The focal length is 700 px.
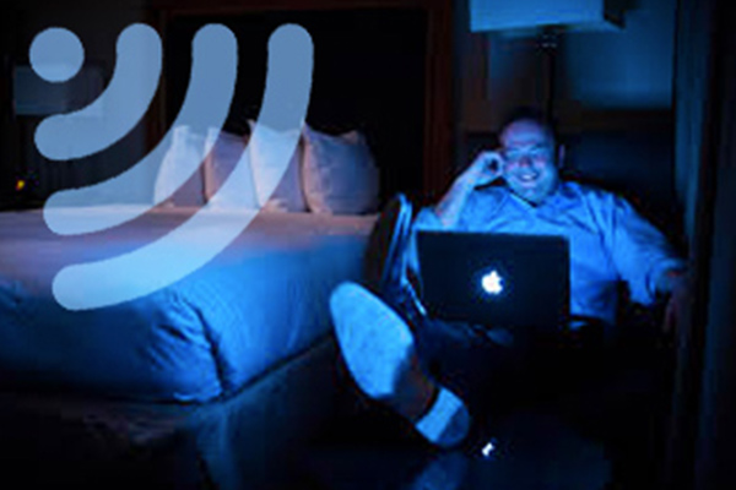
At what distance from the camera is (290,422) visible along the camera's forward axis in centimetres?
194

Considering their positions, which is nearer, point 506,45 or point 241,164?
point 506,45

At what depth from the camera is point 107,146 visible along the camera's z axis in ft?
14.3

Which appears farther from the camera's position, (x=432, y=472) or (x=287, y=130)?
(x=287, y=130)

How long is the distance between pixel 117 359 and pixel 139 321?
0.35 ft

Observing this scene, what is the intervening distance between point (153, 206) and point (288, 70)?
1.02 meters

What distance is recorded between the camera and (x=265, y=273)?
191cm

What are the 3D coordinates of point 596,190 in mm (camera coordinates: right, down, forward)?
(750, -179, 2291)

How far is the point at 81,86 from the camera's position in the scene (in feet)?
13.7

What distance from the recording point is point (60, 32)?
439cm

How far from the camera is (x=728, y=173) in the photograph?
3.88 ft

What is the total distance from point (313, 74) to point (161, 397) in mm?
2477

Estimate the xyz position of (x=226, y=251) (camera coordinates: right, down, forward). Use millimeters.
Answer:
(-400, 19, 1974)

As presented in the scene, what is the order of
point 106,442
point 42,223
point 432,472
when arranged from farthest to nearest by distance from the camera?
point 42,223, point 432,472, point 106,442

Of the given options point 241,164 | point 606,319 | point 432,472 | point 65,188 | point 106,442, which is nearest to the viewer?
point 106,442

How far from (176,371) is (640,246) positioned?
54.4 inches

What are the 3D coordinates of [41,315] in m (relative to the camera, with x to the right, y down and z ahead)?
(-0.77, 0.17, 1.64)

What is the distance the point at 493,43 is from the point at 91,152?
2.68 metres

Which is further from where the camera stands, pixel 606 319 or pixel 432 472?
pixel 606 319

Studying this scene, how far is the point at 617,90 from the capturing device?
262cm

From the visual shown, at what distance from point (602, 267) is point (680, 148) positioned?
43 centimetres

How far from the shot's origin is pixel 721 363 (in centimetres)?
117

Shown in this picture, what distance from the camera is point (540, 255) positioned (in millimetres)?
1841
